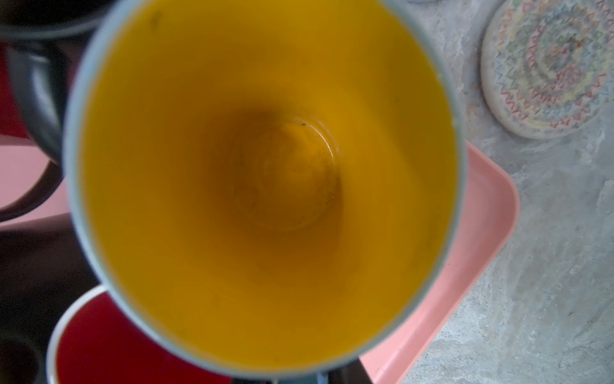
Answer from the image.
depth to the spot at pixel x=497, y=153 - 167 millimeters
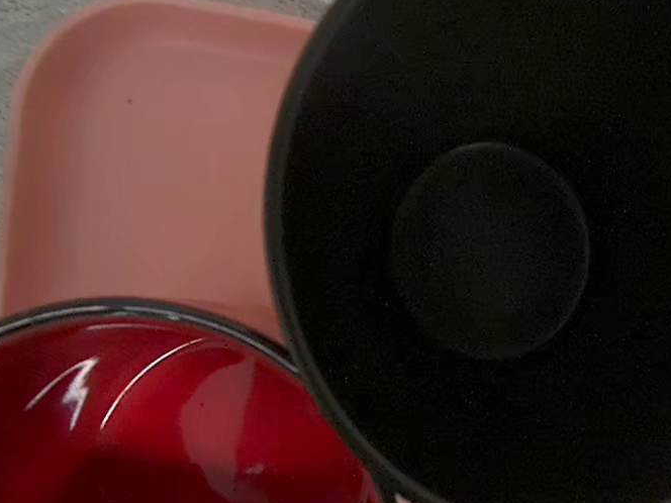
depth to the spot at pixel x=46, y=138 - 206 millimeters
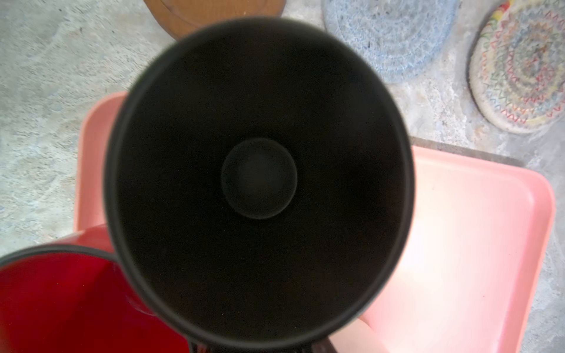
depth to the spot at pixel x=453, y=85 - 168 millimeters
